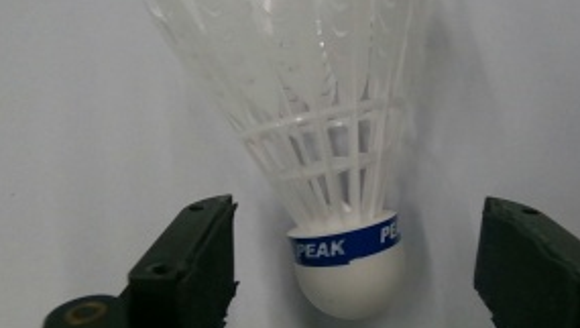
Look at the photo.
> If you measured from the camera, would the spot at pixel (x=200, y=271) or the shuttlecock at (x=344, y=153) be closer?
The spot at pixel (x=200, y=271)
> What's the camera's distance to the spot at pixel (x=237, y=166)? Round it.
13 cm
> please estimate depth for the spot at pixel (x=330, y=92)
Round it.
9 cm
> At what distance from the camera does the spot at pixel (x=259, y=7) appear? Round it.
9 cm
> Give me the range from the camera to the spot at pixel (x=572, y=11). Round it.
12 cm
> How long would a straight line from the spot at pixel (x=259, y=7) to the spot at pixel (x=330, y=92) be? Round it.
2 cm
